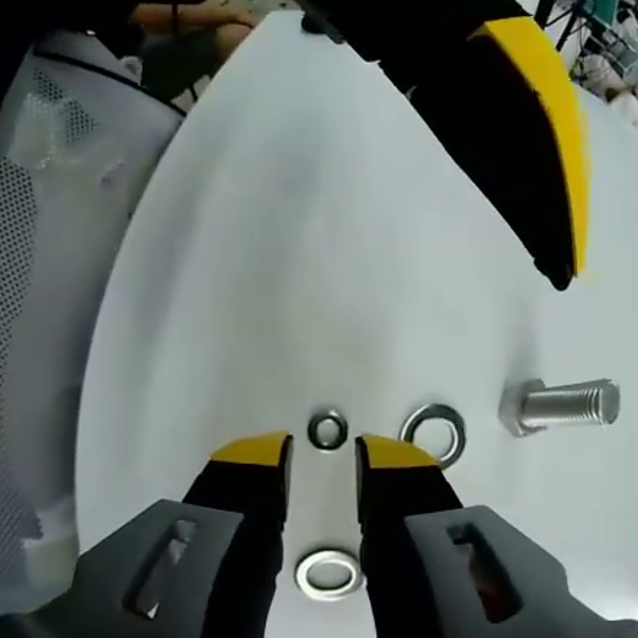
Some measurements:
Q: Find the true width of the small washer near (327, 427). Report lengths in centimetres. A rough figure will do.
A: 2 cm
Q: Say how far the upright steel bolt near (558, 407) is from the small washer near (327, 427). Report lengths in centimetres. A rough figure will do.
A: 10 cm
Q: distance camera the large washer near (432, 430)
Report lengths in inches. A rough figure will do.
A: 5 in
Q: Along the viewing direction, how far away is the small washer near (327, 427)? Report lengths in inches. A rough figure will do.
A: 5 in
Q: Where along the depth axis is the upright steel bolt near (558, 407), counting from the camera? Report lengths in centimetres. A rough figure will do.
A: 9 cm
